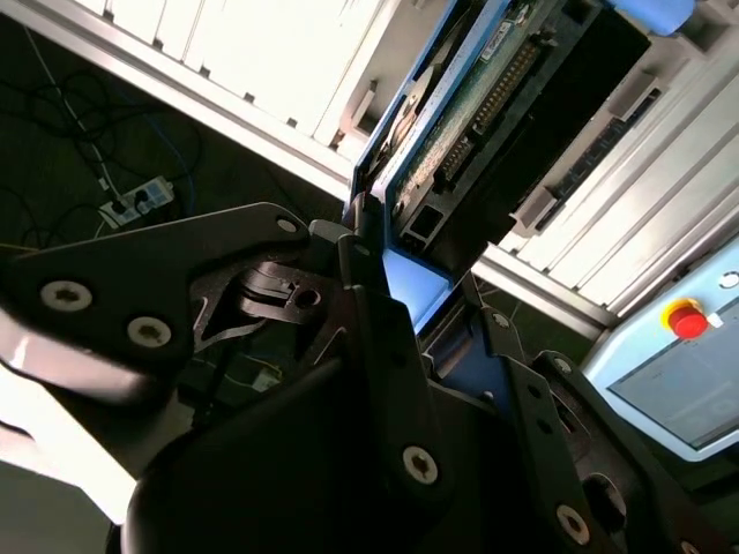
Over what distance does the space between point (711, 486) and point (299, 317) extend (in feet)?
8.071

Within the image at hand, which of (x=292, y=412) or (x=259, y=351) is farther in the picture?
(x=259, y=351)

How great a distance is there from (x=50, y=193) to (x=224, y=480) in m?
1.583

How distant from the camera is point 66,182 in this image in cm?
130.7

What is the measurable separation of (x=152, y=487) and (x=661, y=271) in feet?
1.658

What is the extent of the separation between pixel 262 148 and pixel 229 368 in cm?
139.8

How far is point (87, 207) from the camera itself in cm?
134.3

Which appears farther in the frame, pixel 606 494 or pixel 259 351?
pixel 259 351

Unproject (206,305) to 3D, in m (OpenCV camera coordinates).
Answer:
(-0.033, 0.006, 0.093)

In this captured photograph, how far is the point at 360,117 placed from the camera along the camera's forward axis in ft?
1.143

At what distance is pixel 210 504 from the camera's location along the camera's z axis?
0.055m

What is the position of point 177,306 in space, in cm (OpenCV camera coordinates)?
(-3.1, 0.5, 7.4)

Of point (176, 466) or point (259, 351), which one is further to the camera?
point (259, 351)

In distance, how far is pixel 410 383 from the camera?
0.080m

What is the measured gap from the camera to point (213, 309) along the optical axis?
97 millimetres

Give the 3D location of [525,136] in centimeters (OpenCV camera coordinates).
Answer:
(3.9, -3.4, 11.2)

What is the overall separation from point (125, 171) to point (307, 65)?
3.707 feet

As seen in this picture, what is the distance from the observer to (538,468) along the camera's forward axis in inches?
3.06

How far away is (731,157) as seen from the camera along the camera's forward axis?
0.389 meters

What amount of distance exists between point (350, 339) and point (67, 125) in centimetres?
145.8

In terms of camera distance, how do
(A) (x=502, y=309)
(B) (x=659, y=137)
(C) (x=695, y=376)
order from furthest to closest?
(A) (x=502, y=309) → (C) (x=695, y=376) → (B) (x=659, y=137)

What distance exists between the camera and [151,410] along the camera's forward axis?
68 mm

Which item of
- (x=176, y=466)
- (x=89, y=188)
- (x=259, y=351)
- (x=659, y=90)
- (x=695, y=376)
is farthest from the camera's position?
(x=259, y=351)
